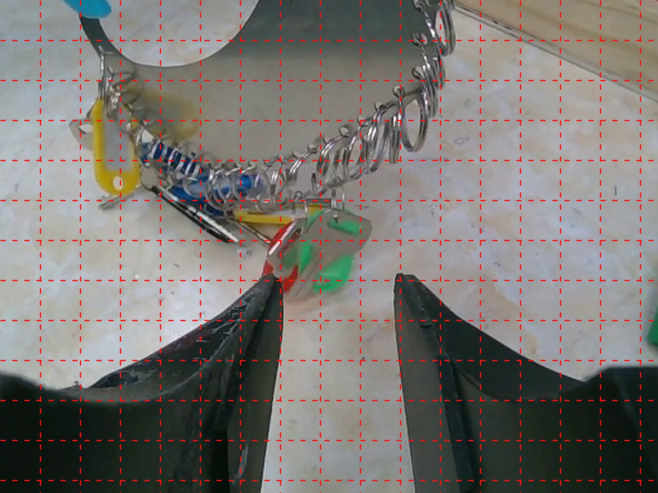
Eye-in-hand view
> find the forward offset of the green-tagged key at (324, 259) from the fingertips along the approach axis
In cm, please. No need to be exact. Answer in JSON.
{"estimate_cm": 4}
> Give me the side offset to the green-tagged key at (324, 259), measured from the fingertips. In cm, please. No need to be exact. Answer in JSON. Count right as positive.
{"right_cm": -1}
